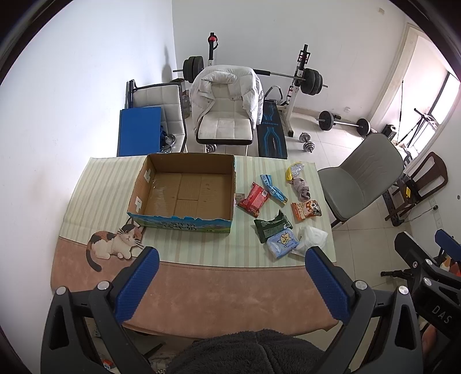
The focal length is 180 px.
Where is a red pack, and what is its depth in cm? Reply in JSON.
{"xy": [253, 198], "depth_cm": 63.3}
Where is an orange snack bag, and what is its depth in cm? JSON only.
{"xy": [305, 210], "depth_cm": 62.7}
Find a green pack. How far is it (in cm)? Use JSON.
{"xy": [272, 229], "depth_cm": 57.2}
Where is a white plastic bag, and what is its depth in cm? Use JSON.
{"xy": [313, 237], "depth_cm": 53.2}
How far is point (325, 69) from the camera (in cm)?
160.2
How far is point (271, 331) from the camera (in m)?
0.331
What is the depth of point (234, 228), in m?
0.601
